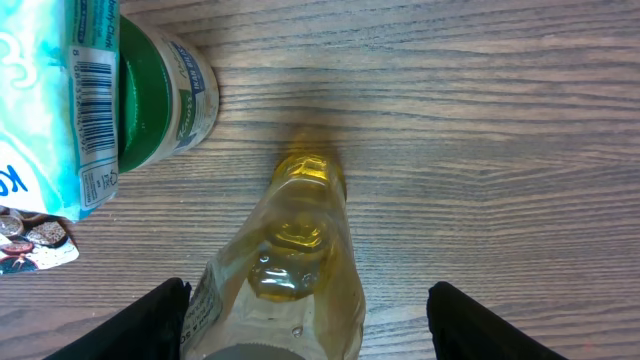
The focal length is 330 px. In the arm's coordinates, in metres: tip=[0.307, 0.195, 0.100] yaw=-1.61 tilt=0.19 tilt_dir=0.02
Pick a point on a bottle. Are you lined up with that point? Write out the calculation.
Bottle: at (276, 306)
Where the gripper would land: (320, 194)
Error right in the picture ≈ -0.008 m
Error up in the picture ≈ 0.012 m, ignoring height (the point only appears below the landing spot because of the viewpoint)
Picture right, in the arm's axes = (cos(yaw), sin(yaw)) = (cos(-1.61), sin(-1.61)) = (-0.039, -0.999)
Picture up, in the arm's axes = (-sin(yaw), cos(yaw)) = (0.999, -0.039)
Move = error right * picture right + error up * picture up = -0.008 * (-0.039, -0.999) + 0.012 * (0.999, -0.039) = (0.012, 0.008) m
Goal = tip + move = (0.307, 0.195) + (0.012, 0.008) = (0.319, 0.203) m
Length of the move = sqrt(0.012^2 + 0.008^2) = 0.014 m
Lined up (within 0.02 m)? 0.014 < 0.02, so yes
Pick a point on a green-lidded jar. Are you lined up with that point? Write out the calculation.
Green-lidded jar: at (170, 95)
Where the gripper would land: (320, 194)
Error right in the picture ≈ -0.059 m
Error up in the picture ≈ 0.058 m
Picture right, in the arm's axes = (cos(yaw), sin(yaw)) = (cos(-1.61), sin(-1.61)) = (-0.039, -0.999)
Picture up, in the arm's axes = (-sin(yaw), cos(yaw)) = (0.999, -0.039)
Move = error right * picture right + error up * picture up = -0.059 * (-0.039, -0.999) + 0.058 * (0.999, -0.039) = (0.060, 0.057) m
Goal = tip + move = (0.307, 0.195) + (0.060, 0.057) = (0.367, 0.252) m
Length of the move = sqrt(0.060^2 + 0.057^2) = 0.083 m
Lined up (within 0.02 m)? 0.083 >= 0.02, so no
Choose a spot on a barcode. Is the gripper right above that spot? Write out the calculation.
Barcode: at (94, 73)
Where the gripper would land: (320, 194)
Error right in the picture ≈ -0.065 m
Error up in the picture ≈ 0.064 m
Picture right, in the arm's axes = (cos(yaw), sin(yaw)) = (cos(-1.61), sin(-1.61)) = (-0.039, -0.999)
Picture up, in the arm's axes = (-sin(yaw), cos(yaw)) = (0.999, -0.039)
Move = error right * picture right + error up * picture up = -0.065 * (-0.039, -0.999) + 0.064 * (0.999, -0.039) = (0.066, 0.062) m
Goal = tip + move = (0.307, 0.195) + (0.066, 0.062) = (0.373, 0.257) m
Length of the move = sqrt(0.066^2 + 0.062^2) = 0.091 m
Lined up (within 0.02 m)? 0.091 >= 0.02, so no
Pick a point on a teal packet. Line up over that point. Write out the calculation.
Teal packet: at (58, 33)
Where the gripper would land: (320, 194)
Error right in the picture ≈ -0.063 m
Error up in the picture ≈ 0.072 m
Picture right, in the arm's axes = (cos(yaw), sin(yaw)) = (cos(-1.61), sin(-1.61)) = (-0.039, -0.999)
Picture up, in the arm's axes = (-sin(yaw), cos(yaw)) = (0.999, -0.039)
Move = error right * picture right + error up * picture up = -0.063 * (-0.039, -0.999) + 0.072 * (0.999, -0.039) = (0.074, 0.060) m
Goal = tip + move = (0.307, 0.195) + (0.074, 0.060) = (0.381, 0.255) m
Length of the move = sqrt(0.074^2 + 0.060^2) = 0.095 m
Lined up to begin with (within 0.02 m)? 0.095 >= 0.02, so no
